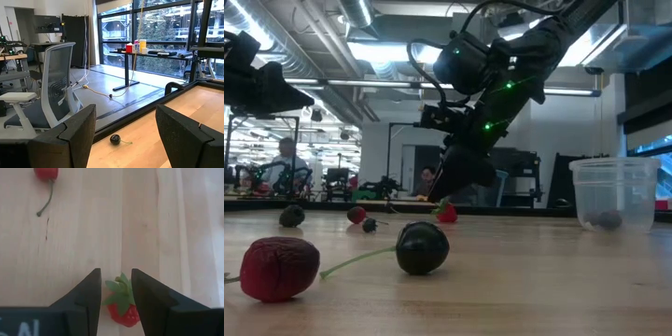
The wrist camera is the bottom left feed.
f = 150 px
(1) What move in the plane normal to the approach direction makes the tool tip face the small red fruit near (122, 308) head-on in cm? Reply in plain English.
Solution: 0.9 cm to the right and 3.1 cm down to line up with the small red fruit near (122, 308).
